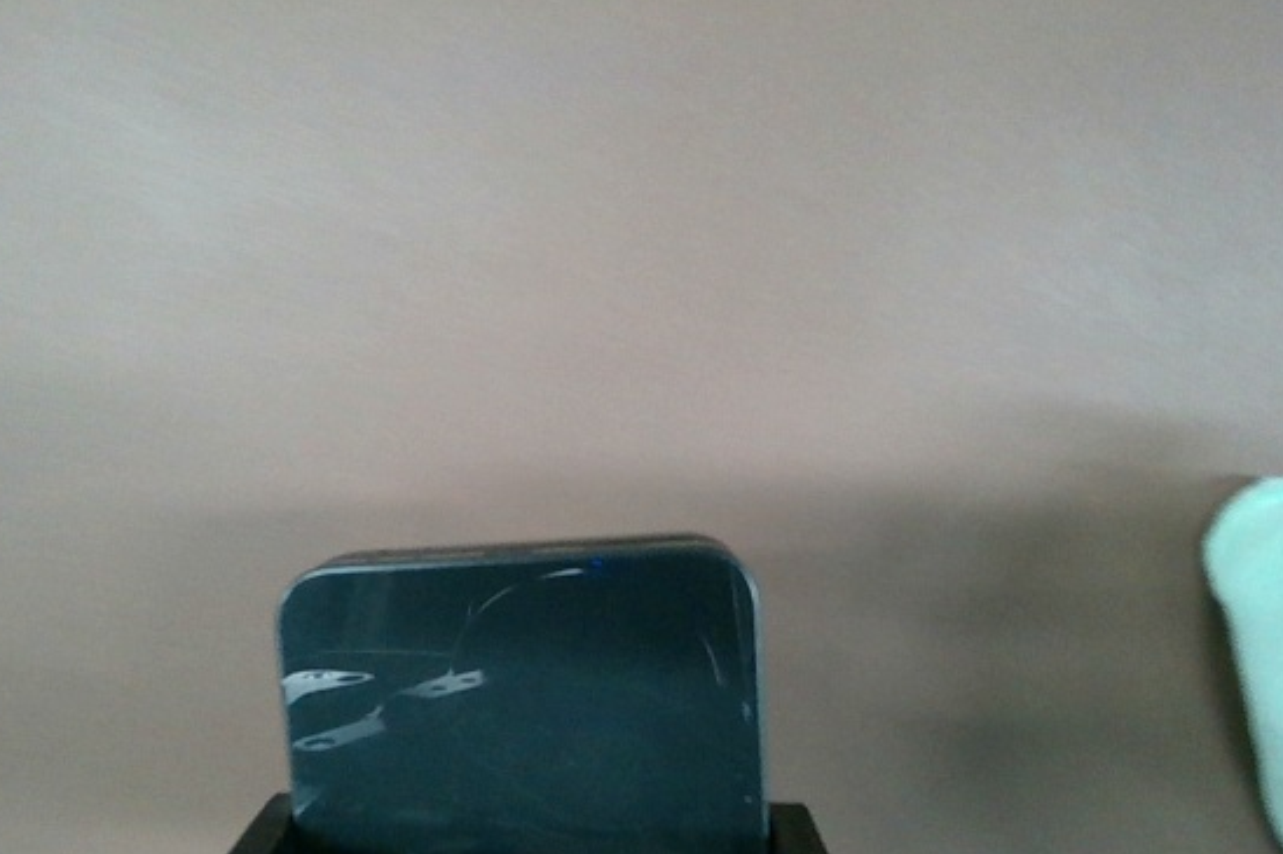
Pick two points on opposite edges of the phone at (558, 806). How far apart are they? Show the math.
Physical span ≈ 7.3 cm
Opposite edges: (296, 820), (763, 796)
Span in the image = √((763 − 296)² + (820 − 796)²) = 468 px
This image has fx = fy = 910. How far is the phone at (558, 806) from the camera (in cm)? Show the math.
Depth = focal length × physical span / span in the image = 910 × 7.3 / 468 = 14.2 cm
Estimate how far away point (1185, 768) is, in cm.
25.4
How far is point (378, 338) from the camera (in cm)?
22.5
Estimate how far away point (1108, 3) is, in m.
0.22
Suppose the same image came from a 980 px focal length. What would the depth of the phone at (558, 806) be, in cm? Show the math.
Depth = focal length × physical span / span in the image = 980 × 7.3 / 468 = 15.3 cm
